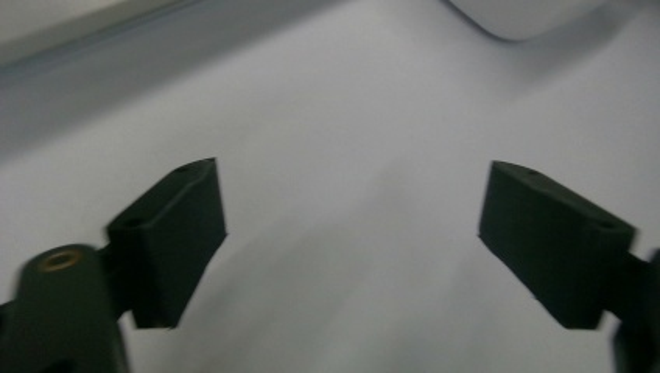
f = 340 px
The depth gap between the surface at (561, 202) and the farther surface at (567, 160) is 93 mm.
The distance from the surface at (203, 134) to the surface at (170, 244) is 86 mm.
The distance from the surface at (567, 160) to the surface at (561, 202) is 116 mm.
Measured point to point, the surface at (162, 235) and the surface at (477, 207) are 128 mm apart.
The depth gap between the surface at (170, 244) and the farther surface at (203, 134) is 76 mm.
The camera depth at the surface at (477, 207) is 150 mm.
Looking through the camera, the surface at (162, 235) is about 69 mm away.
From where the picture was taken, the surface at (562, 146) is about 175 mm away.
